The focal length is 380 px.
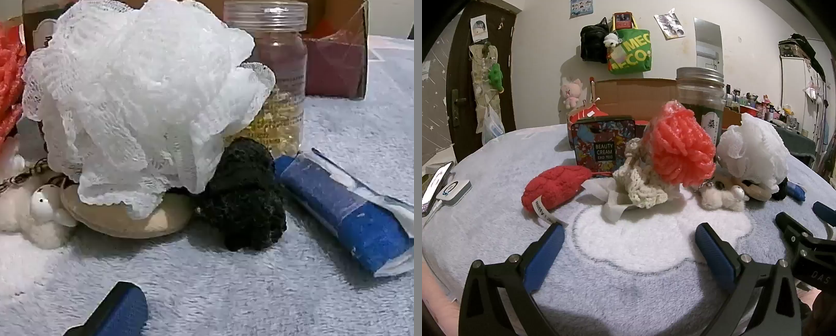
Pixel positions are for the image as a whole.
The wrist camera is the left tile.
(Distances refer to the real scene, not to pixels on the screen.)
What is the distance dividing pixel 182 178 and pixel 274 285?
0.04 m

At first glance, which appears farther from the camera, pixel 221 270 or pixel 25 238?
pixel 25 238

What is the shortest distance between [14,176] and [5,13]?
163.2 cm

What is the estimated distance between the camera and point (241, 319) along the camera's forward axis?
0.343 ft

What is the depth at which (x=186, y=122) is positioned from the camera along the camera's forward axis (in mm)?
112

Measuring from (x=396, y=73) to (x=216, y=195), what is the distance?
269mm

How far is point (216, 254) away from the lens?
0.13 metres

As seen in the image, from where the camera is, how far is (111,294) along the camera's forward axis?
0.10 meters

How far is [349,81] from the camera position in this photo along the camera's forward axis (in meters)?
0.25

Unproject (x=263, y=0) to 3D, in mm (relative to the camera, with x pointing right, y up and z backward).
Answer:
(23, 78, -163)

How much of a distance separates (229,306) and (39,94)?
0.316 feet

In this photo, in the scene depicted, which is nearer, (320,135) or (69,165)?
(69,165)

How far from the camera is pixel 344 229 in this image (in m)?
0.12

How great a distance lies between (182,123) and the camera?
0.11 metres

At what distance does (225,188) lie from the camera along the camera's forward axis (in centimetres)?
12.4

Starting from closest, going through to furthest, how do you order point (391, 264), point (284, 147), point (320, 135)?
1. point (391, 264)
2. point (284, 147)
3. point (320, 135)

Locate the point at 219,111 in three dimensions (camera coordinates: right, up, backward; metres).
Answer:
(0.003, 0.017, -0.116)

